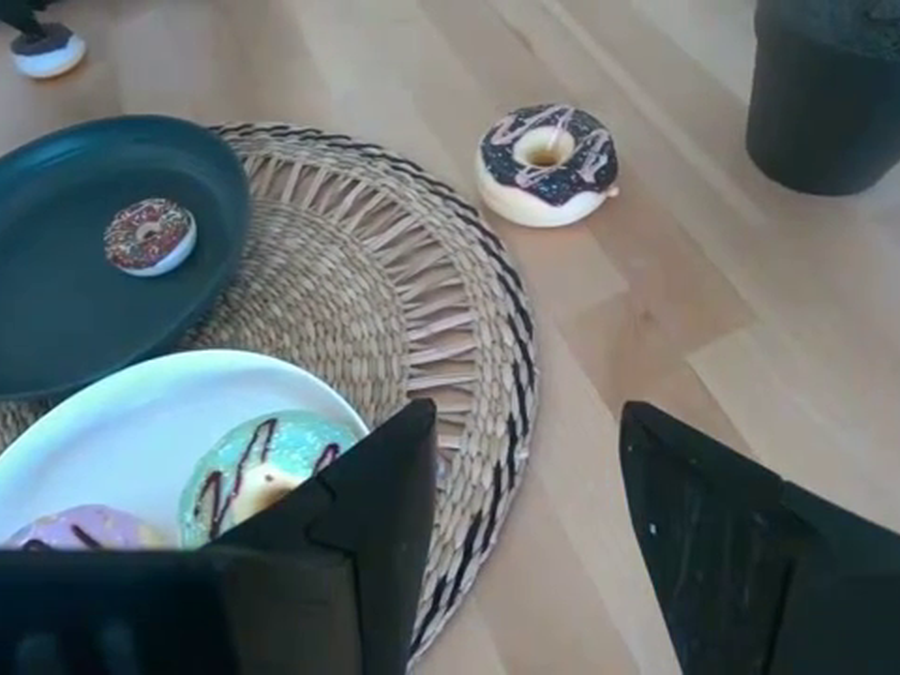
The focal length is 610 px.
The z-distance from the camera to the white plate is 28 centimeters.
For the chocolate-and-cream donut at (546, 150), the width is 8 centimeters.
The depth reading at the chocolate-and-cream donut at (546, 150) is 35 centimeters.
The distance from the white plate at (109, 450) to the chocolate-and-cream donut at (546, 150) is 27 centimeters.
